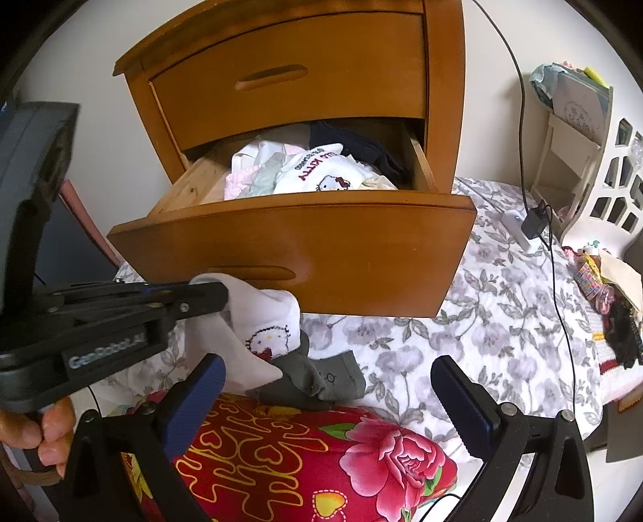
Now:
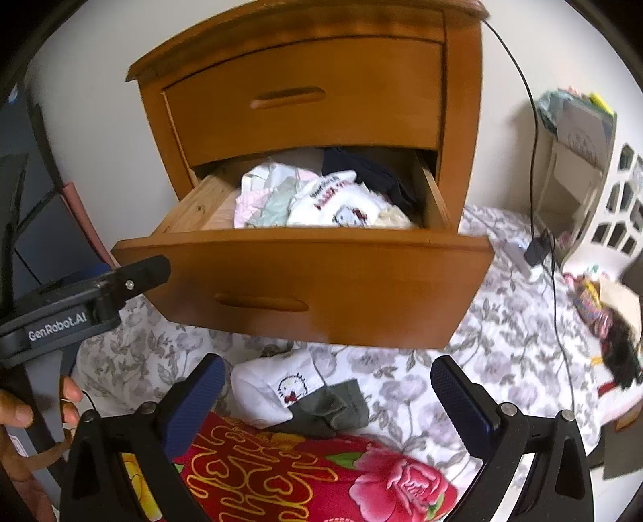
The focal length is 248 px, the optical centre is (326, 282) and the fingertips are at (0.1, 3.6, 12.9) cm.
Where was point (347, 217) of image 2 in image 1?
[330, 185]
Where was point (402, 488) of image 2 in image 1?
[395, 460]
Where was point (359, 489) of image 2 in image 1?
[350, 459]
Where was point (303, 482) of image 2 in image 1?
[293, 451]
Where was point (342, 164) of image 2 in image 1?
[329, 139]
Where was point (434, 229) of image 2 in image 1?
[416, 191]
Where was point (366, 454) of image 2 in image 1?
[359, 425]
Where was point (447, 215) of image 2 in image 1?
[433, 180]
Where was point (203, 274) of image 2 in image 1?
[194, 249]
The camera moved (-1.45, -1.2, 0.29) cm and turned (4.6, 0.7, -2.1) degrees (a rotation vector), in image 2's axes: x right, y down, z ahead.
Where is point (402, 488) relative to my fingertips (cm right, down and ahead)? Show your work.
In image 1: (395, 460)
Lens distortion: too large to triangulate
Depth by eye ≈ 16.3 cm
Right of the camera ≈ 7.2 cm
Down from the camera ≈ 19.4 cm
Offset = (right, down, depth) - fingertips = (7.2, 19.4, 16.3) - (0.1, 3.6, 12.9) = (7.1, 15.8, 3.4) cm
Between the fingers? no
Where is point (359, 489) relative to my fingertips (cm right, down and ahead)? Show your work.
In image 1: (350, 459)
Lens distortion: too large to triangulate
Depth by eye ≈ 14.8 cm
Right of the camera ≈ 2.7 cm
Down from the camera ≈ 16.9 cm
Offset = (right, down, depth) - fingertips = (2.7, 16.9, 14.8) - (0.1, 3.6, 12.9) = (2.6, 13.3, 1.9) cm
Between the fingers? no
